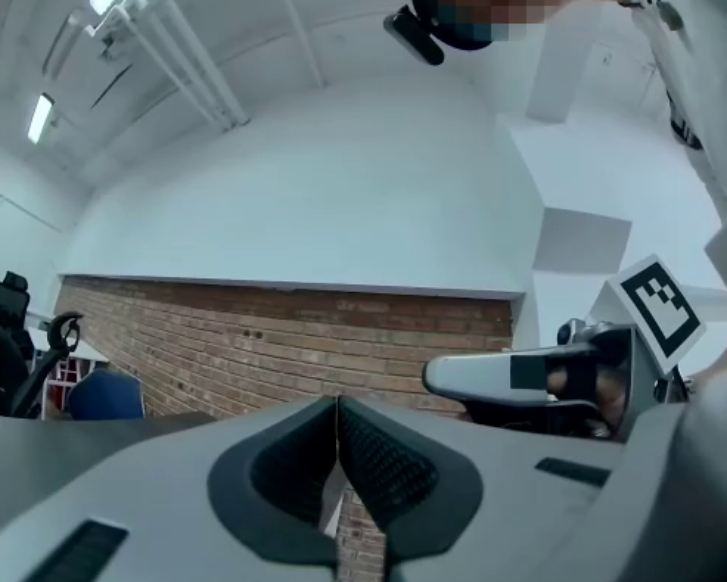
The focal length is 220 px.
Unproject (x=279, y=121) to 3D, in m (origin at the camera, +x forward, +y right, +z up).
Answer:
(1.324, -0.587, 1.258)

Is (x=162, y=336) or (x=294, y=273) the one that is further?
(x=162, y=336)

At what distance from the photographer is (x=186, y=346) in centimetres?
101.3

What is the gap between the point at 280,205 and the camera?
1039mm

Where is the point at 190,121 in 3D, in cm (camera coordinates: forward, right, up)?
(155.9, -174.3, 179.6)

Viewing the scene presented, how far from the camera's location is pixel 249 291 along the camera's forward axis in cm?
106.6

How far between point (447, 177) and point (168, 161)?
8.125ft

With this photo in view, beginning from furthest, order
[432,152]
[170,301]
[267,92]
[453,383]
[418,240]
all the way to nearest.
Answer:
[267,92]
[170,301]
[432,152]
[418,240]
[453,383]

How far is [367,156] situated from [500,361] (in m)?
1.19

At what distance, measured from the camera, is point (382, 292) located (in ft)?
2.91

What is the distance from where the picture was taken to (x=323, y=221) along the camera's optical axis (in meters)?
0.96

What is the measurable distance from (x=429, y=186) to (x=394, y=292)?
0.52m

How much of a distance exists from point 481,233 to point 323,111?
132.7 cm

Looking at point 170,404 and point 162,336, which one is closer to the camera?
point 170,404

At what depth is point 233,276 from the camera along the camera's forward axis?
0.95 metres

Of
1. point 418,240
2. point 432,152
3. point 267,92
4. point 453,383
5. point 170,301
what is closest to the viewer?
point 453,383

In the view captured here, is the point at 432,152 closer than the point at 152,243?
Yes

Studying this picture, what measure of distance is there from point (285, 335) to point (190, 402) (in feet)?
2.26

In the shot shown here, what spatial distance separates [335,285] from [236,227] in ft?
2.18

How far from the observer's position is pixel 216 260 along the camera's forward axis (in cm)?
99.8

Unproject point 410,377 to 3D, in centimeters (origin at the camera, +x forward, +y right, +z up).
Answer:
(84.1, 18.8, -33.9)

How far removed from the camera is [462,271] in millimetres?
809

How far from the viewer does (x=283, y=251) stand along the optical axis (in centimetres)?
94.9
